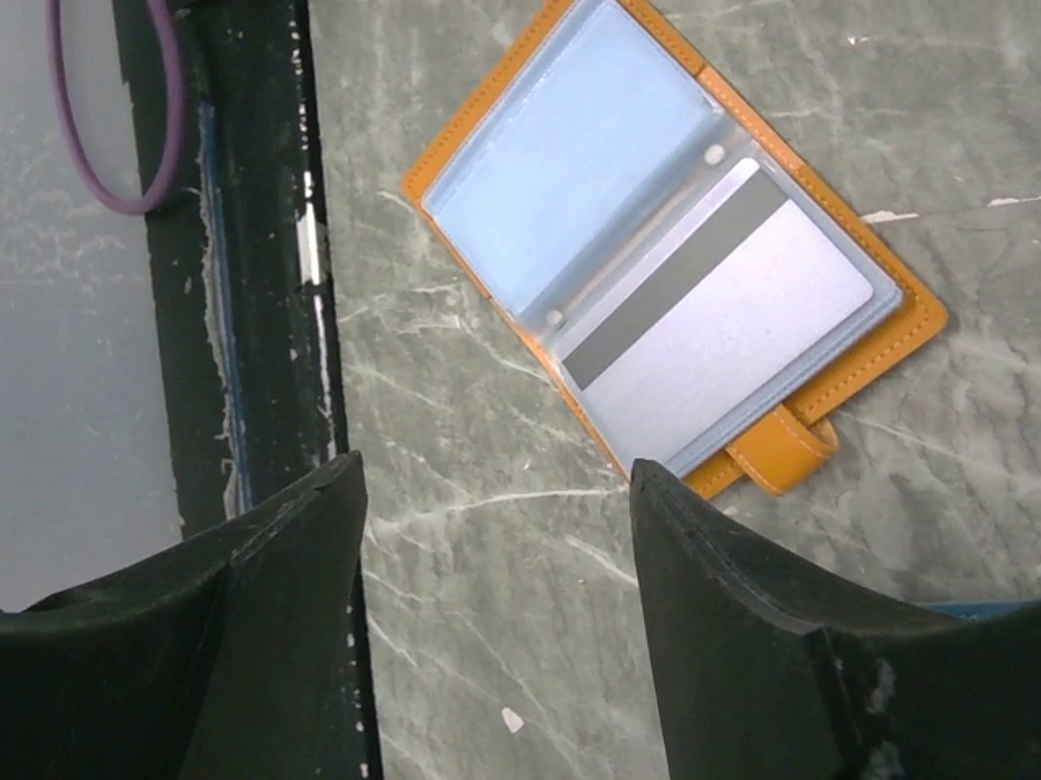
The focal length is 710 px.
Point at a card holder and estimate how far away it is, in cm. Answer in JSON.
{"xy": [711, 304], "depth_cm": 20.6}
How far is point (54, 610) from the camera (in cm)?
7.0
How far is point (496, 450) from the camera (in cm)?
26.6
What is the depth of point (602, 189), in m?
0.22
